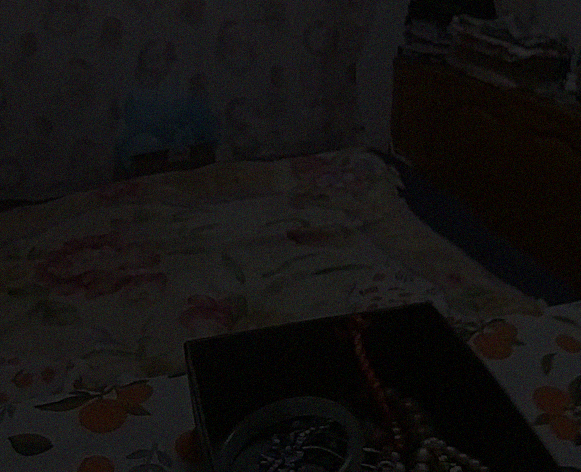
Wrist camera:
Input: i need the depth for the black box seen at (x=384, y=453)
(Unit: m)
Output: 0.22m
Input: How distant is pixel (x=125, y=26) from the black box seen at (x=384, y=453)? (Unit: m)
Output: 1.93m
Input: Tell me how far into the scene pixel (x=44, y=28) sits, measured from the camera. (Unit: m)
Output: 1.67m
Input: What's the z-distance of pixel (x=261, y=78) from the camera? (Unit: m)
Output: 2.04m
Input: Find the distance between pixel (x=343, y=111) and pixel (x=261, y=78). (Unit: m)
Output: 0.37m
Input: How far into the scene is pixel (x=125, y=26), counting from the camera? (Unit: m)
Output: 1.80m
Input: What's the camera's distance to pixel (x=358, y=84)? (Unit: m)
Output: 2.23m
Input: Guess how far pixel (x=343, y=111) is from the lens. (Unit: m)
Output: 2.17m
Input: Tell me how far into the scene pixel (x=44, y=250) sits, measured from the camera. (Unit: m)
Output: 1.06m
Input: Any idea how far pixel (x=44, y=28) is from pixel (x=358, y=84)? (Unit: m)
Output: 1.29m
